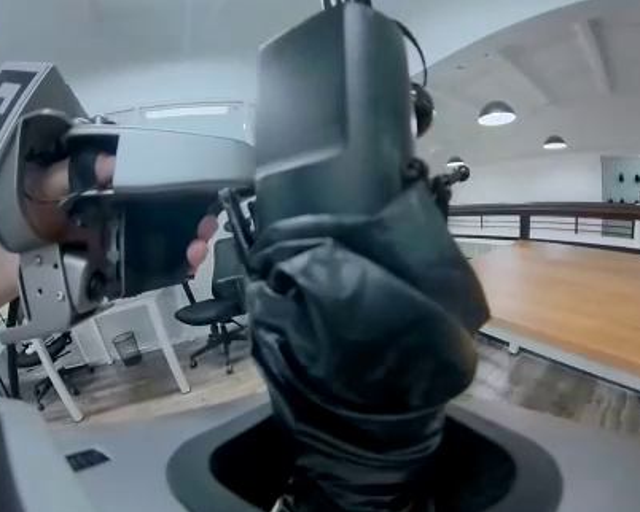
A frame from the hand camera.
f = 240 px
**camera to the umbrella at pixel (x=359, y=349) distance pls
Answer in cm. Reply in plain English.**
Measured from the camera, the umbrella at pixel (x=359, y=349) is 5.9 cm away.

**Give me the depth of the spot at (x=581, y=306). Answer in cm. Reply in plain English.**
From where the picture was taken, the spot at (x=581, y=306) is about 37.6 cm away.

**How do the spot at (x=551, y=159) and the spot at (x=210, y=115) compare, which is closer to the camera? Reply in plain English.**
Between the spot at (x=551, y=159) and the spot at (x=210, y=115), the lens is nearest to the spot at (x=210, y=115).

